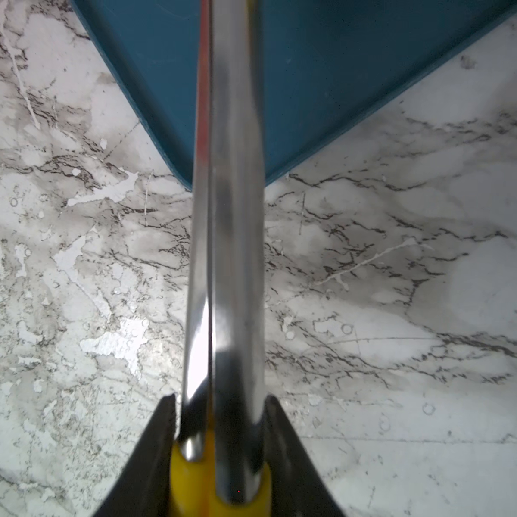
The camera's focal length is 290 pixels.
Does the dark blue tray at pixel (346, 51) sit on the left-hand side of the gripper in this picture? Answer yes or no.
No.
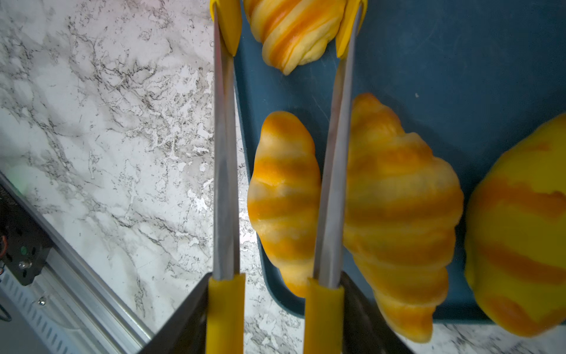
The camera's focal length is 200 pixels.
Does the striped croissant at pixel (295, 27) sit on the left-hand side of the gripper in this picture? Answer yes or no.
No.
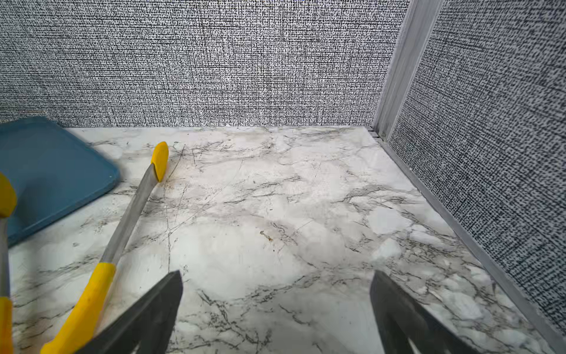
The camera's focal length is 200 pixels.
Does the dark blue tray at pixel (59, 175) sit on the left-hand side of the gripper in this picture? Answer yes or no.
Yes.
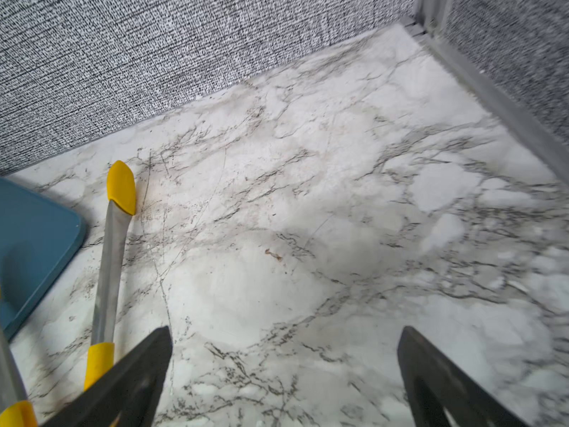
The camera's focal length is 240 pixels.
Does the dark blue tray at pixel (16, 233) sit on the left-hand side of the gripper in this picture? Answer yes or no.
Yes.
